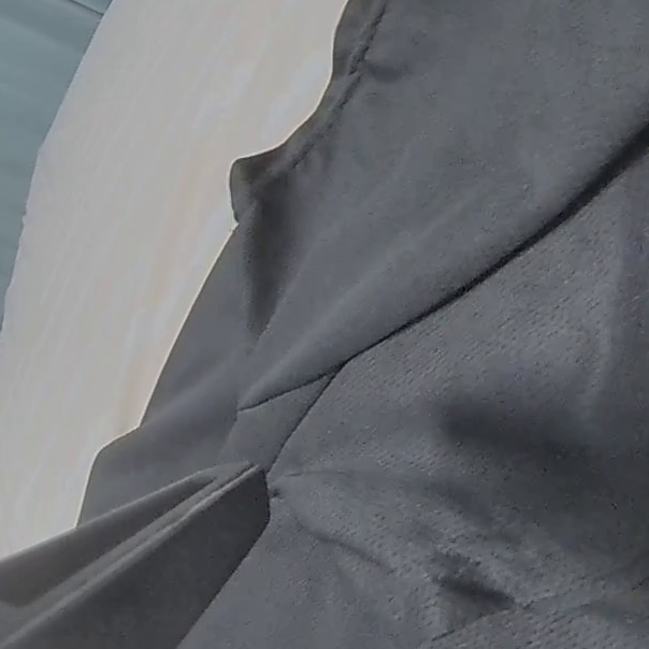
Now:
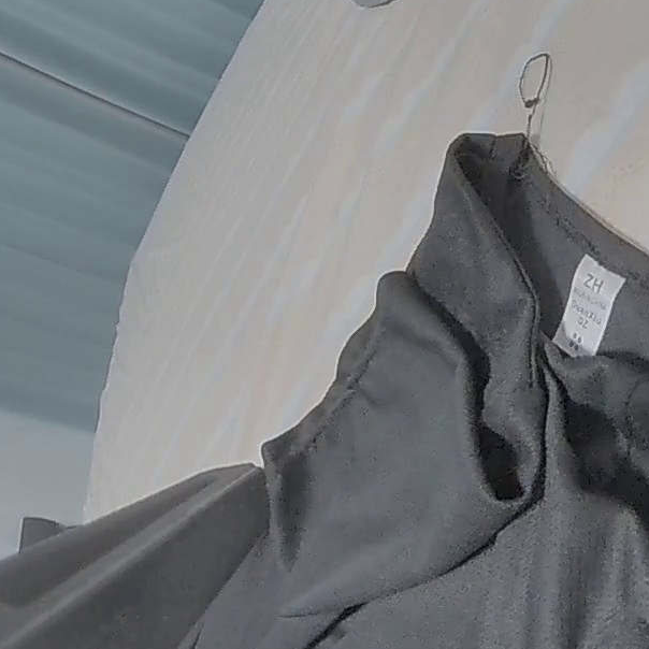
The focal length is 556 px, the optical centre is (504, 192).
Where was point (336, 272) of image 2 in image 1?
[278, 63]
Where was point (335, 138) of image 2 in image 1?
out of view
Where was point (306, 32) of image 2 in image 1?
out of view
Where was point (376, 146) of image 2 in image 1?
out of view
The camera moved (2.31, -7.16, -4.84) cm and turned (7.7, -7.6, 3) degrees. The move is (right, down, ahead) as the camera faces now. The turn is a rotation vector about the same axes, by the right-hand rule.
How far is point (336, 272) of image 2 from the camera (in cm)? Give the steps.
Match in image 1: (278, 63)
Lens distortion: too large to triangulate
Estimated depth ~ 32.7 cm
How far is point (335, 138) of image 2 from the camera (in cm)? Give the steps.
Match in image 1: out of view, so can't triangulate
Estimated depth ~ 41.9 cm
